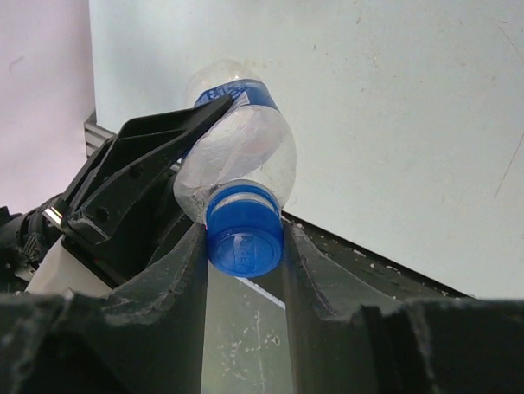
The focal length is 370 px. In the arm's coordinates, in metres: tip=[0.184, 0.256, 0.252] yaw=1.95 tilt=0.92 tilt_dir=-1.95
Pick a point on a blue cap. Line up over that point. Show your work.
Blue cap: pixel (243, 222)
Where the gripper would land: (246, 231)
Error right in the picture ≈ 0.006 m
Error up in the picture ≈ 0.007 m
Picture right, in the arm's axes = (cos(yaw), sin(yaw)) = (cos(1.95), sin(1.95)) = (-0.370, 0.929)
Picture up, in the arm's axes = (-sin(yaw), cos(yaw)) = (-0.929, -0.370)
Move = error right × picture right + error up × picture up = 0.006 × (-0.370, 0.929) + 0.007 × (-0.929, -0.370) = (-0.009, 0.003) m
Target = tip + move = (0.184, 0.256) + (-0.009, 0.003) = (0.175, 0.259) m
Length of the move = √((-0.009)² + 0.003²) = 0.009 m
Lined up to begin with (within 0.02 m)? 0.009 < 0.02, so yes
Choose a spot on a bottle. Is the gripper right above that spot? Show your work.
Bottle: pixel (215, 197)
Where the gripper would land: (246, 231)
Error right in the picture ≈ -0.016 m
Error up in the picture ≈ 0.012 m
Picture right, in the arm's axes = (cos(yaw), sin(yaw)) = (cos(1.95), sin(1.95)) = (-0.370, 0.929)
Picture up, in the arm's axes = (-sin(yaw), cos(yaw)) = (-0.929, -0.370)
Move = error right × picture right + error up × picture up = -0.016 × (-0.370, 0.929) + 0.012 × (-0.929, -0.370) = (-0.005, -0.019) m
Target = tip + move = (0.184, 0.256) + (-0.005, -0.019) = (0.179, 0.237) m
Length of the move = √((-0.005)² + (-0.019)²) = 0.01965 m
Lined up (within 0.02 m)? 0.01965 < 0.02, so yes
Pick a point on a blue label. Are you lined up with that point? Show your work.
Blue label: pixel (248, 90)
Where the gripper would land: (246, 231)
Error right in the picture ≈ -0.082 m
Error up in the picture ≈ 0.049 m
Picture right, in the arm's axes = (cos(yaw), sin(yaw)) = (cos(1.95), sin(1.95)) = (-0.370, 0.929)
Picture up, in the arm's axes = (-sin(yaw), cos(yaw)) = (-0.929, -0.370)
Move = error right × picture right + error up × picture up = -0.082 × (-0.370, 0.929) + 0.049 × (-0.929, -0.370) = (-0.015, -0.094) m
Target = tip + move = (0.184, 0.256) + (-0.015, -0.094) = (0.169, 0.162) m
Length of the move = √((-0.015)² + (-0.094)²) = 0.095 m
Lined up (within 0.02 m)? 0.095 ≥ 0.02, so no
